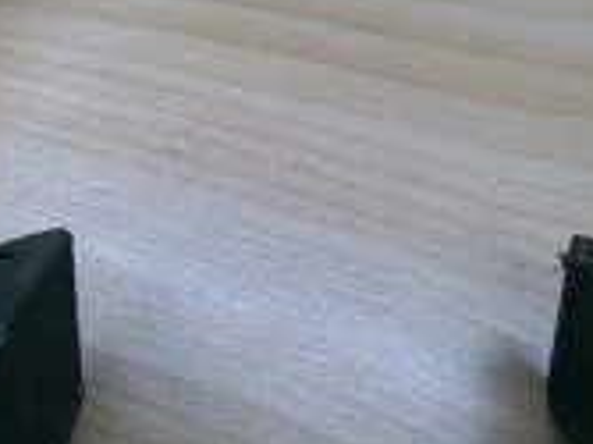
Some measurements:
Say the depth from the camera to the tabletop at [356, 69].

Roughly 0.134 metres from the viewpoint.

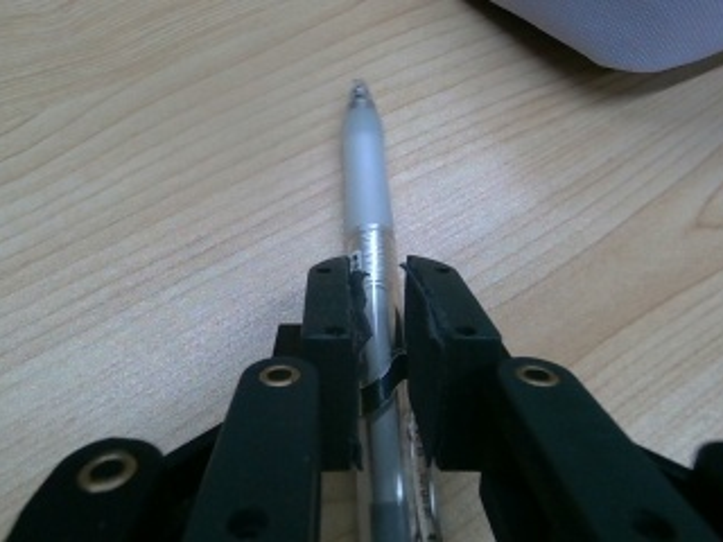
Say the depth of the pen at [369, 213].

Roughly 0.106 metres from the viewpoint.

